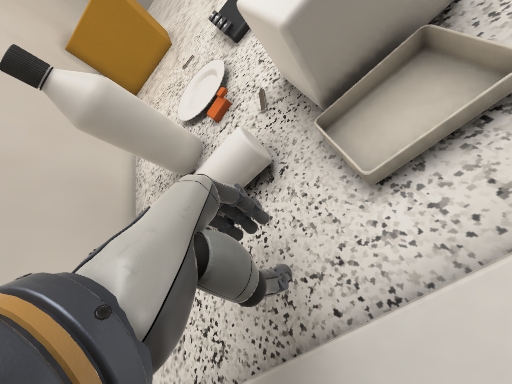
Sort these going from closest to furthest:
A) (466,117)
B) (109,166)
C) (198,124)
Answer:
(466,117) < (198,124) < (109,166)

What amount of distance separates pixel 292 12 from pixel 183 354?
421 millimetres

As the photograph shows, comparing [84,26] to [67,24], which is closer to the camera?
[84,26]

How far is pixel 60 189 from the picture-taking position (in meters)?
0.43

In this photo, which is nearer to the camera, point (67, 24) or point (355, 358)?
point (355, 358)

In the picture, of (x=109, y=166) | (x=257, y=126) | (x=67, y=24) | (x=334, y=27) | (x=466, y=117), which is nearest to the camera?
(x=466, y=117)

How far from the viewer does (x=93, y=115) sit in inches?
11.71

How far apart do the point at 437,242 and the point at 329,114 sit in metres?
0.17

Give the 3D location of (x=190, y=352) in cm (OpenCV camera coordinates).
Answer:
(-9.0, 22.1, 28.0)

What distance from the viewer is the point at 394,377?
0.14 m

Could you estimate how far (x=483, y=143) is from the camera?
0.17 m

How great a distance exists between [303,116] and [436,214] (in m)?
0.20

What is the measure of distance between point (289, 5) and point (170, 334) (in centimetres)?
24.5

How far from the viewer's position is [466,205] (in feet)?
0.54

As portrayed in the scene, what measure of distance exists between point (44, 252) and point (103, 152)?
341 mm

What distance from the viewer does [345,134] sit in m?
0.24

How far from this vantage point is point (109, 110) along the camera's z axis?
1.002 ft

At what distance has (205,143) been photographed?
44.2 centimetres

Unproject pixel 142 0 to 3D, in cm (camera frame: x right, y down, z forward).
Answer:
(-109.1, -184.1, 195.3)

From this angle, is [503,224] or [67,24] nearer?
[503,224]

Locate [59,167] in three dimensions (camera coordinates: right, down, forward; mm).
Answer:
(-449, -56, 464)

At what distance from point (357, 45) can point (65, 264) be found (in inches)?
21.43

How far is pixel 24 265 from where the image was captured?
12.52 inches
